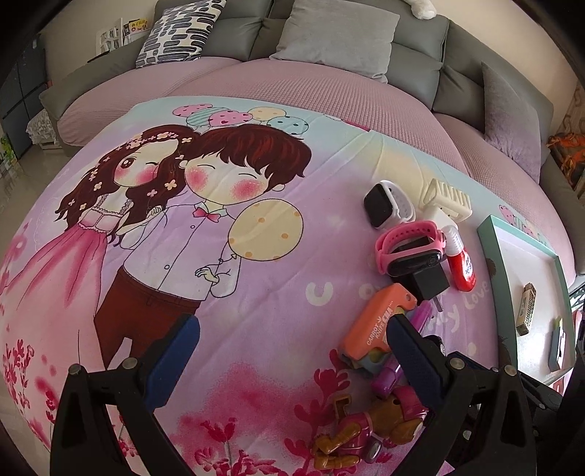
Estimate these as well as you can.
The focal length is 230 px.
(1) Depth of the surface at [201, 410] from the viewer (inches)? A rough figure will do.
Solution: 4 inches
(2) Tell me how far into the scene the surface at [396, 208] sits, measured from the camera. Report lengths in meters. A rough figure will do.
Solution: 0.18 meters
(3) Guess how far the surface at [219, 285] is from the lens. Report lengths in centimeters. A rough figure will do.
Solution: 16 centimeters
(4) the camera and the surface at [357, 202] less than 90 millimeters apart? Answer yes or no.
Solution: no
